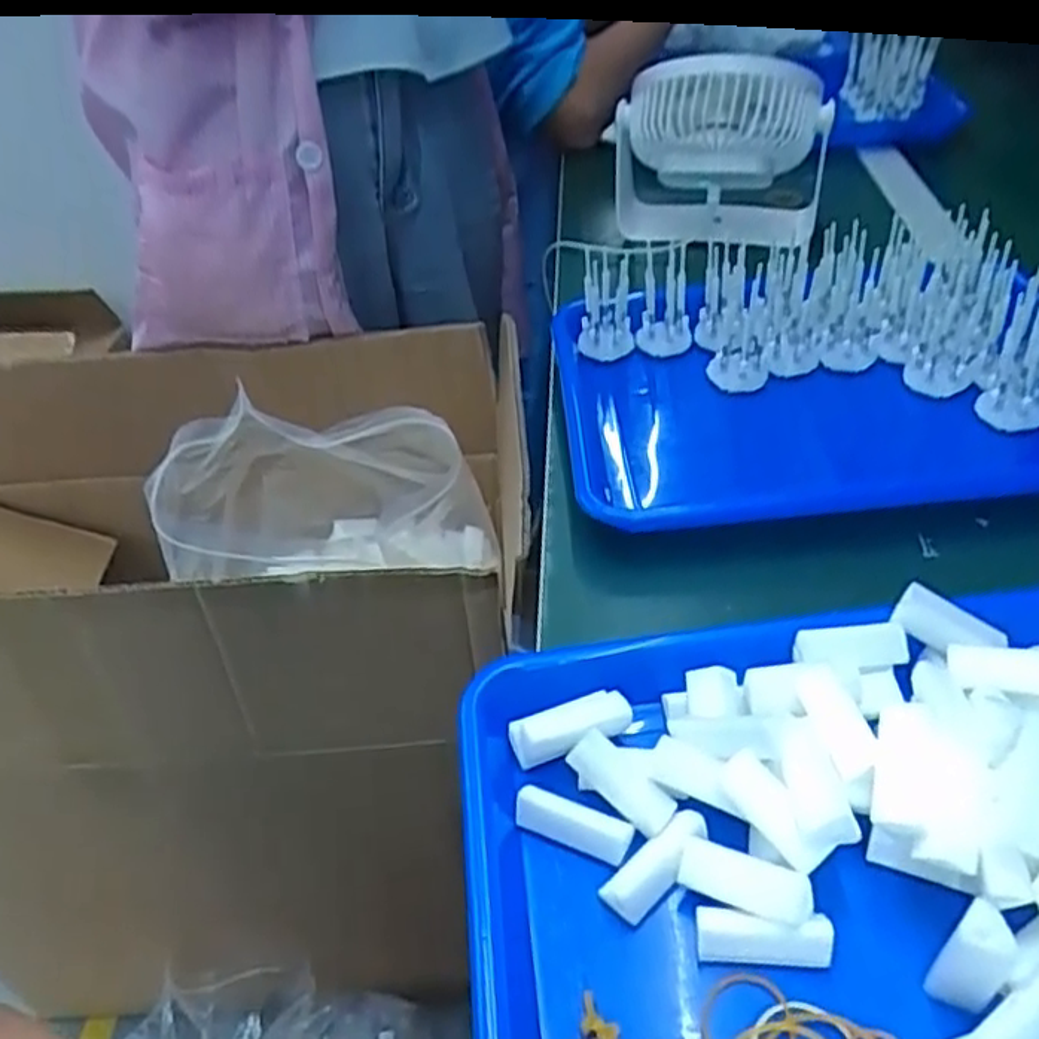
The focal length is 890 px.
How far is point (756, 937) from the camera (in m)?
0.304
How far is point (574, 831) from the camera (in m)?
0.344
